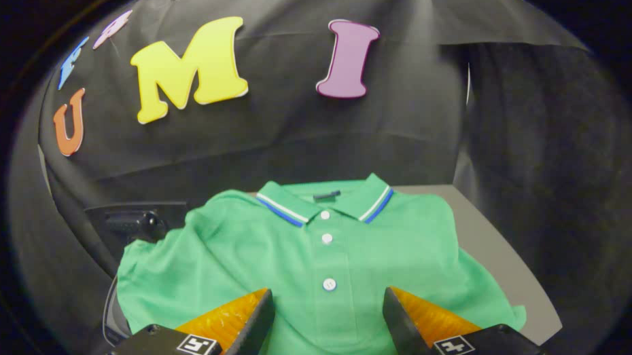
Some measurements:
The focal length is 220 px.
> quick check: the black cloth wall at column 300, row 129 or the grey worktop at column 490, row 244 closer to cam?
grey worktop
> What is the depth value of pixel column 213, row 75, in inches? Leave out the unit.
17.7
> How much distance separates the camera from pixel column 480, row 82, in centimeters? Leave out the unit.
43.6
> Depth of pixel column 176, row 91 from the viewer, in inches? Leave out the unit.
17.6
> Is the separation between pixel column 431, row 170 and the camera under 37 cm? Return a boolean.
False
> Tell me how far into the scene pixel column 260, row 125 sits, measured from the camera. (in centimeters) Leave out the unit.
56.1
